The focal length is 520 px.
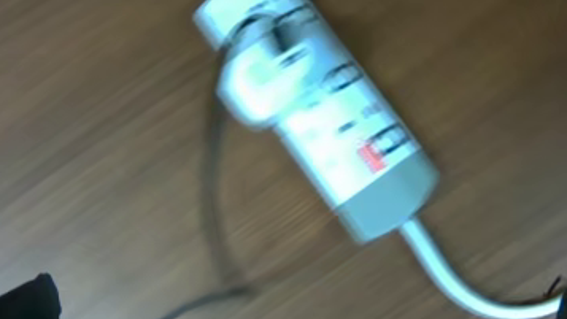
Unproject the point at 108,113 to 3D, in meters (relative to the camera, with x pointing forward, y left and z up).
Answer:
(0.398, 0.133, 0.036)

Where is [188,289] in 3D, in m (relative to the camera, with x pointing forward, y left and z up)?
(0.372, 0.066, -0.090)

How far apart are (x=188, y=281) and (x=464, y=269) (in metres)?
0.191

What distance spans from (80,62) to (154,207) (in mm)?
131

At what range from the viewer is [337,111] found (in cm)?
34.8

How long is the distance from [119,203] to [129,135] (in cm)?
5.1

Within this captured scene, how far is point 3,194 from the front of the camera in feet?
1.314

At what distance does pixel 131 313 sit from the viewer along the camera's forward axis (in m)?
0.375

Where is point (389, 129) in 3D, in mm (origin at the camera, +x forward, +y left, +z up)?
(346, -72, 21)

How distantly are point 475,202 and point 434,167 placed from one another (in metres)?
0.036

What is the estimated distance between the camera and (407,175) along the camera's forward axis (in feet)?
1.112

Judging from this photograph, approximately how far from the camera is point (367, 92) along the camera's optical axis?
13.92 inches

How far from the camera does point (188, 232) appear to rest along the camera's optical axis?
0.377m

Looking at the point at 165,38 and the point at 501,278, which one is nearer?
the point at 501,278

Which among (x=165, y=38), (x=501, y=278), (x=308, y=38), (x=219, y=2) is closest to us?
(x=308, y=38)

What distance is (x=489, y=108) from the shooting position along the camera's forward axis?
0.359 metres

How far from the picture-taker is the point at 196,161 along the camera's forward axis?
0.384 meters

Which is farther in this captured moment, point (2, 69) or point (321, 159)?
point (2, 69)

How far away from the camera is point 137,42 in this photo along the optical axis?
403 millimetres

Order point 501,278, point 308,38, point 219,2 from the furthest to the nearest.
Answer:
1. point 219,2
2. point 501,278
3. point 308,38

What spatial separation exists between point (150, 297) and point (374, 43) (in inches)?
9.60

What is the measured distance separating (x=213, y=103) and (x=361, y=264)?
158mm
